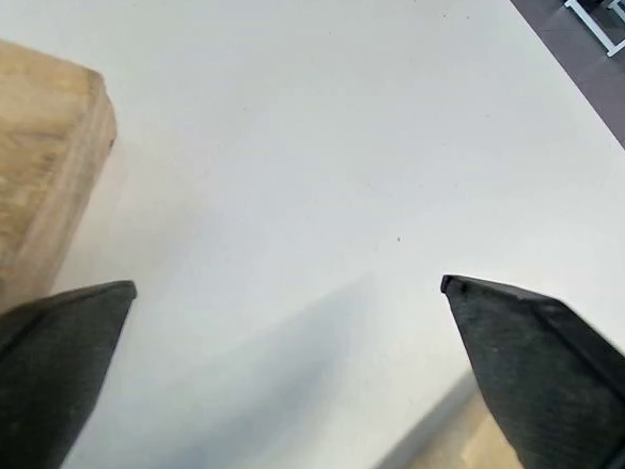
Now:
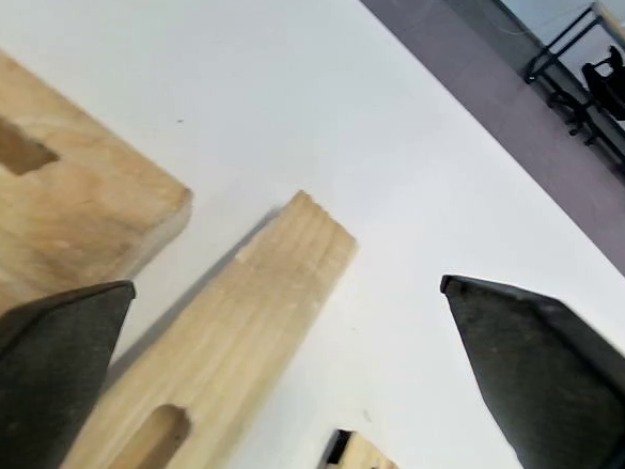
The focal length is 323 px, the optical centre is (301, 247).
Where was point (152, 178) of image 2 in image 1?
moved
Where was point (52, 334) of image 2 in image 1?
on the gripper
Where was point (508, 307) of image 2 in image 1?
on the gripper
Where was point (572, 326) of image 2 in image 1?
on the gripper
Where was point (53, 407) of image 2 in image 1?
on the gripper
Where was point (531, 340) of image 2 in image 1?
on the gripper
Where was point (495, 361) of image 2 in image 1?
on the gripper
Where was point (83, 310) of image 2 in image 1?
on the gripper
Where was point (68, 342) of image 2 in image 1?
on the gripper
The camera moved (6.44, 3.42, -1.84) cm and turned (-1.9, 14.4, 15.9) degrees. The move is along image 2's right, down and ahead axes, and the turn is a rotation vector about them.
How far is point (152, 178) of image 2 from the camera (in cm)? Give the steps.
Same point in image 1: it moved, so can't triangulate
Estimated depth ≈ 12.4 cm
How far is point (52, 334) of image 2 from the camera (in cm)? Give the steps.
Same point in image 1: it moves with the camera, so can't triangulate
Estimated depth ≈ 6.6 cm
